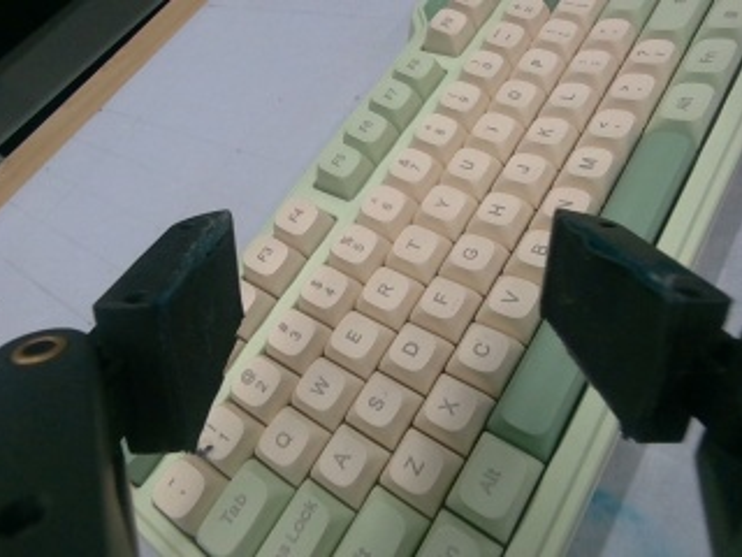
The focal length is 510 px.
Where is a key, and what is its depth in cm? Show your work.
Pixel: (423, 469)
Edges: (392, 456), (448, 488)
Size in the image = √((448 - 392)² + (488 - 456)²) = 64 px
Real size ≈ 1.7 cm
Distance from the camera = focal length · real size / size in the image = 510 · 1.7 / 64 = 13.5 cm
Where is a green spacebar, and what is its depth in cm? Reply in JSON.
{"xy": [539, 400], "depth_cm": 13.6}
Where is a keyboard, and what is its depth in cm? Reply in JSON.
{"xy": [409, 435], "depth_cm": 14.3}
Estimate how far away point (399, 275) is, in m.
0.167
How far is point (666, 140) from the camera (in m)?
0.165
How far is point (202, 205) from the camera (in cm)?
26.8
